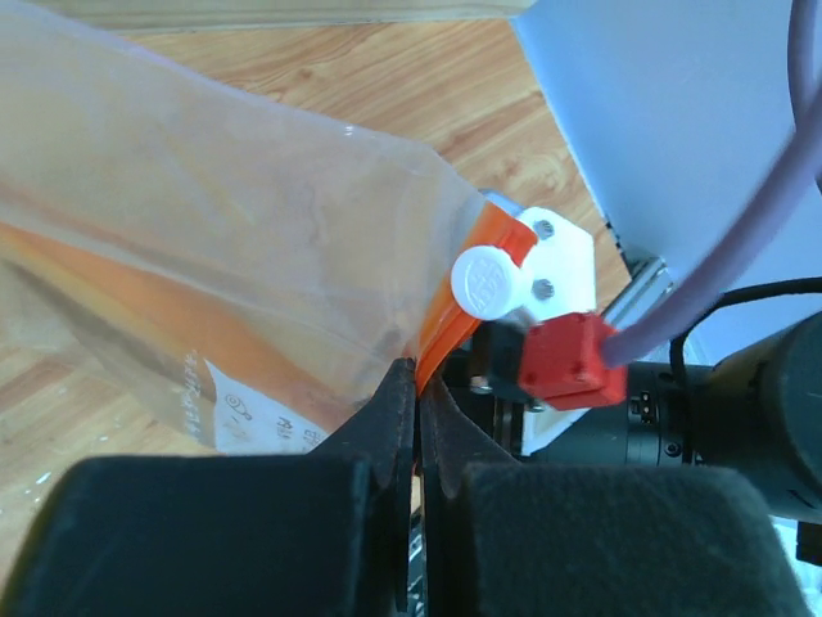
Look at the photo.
- Which side of the fingers is the zipper at (450, 309) on, and how far over? (in metres) Just the number. Count left as positive.
= -0.009
- How much distance separates the camera from the zipper at (450, 309)? (in metres) Just the number.
= 0.127
